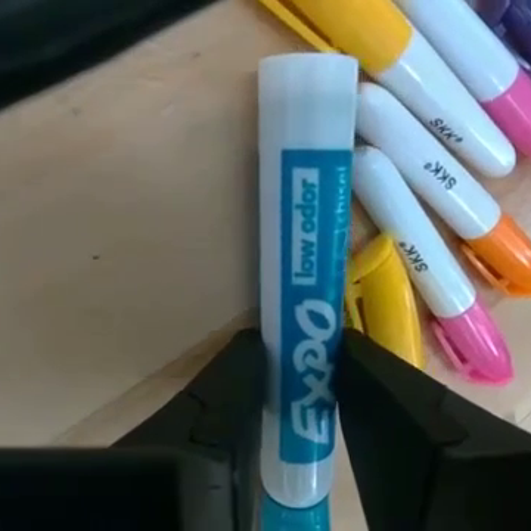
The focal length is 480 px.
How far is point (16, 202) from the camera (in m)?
0.07
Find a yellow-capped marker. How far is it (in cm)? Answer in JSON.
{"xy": [378, 294], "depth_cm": 10.7}
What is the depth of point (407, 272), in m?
0.11
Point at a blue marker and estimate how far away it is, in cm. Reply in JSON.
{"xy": [306, 80], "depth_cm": 8.3}
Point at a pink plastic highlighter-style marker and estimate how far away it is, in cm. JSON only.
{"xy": [480, 59], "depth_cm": 9.9}
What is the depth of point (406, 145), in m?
0.10
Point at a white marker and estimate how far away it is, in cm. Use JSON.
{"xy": [463, 325], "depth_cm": 11.5}
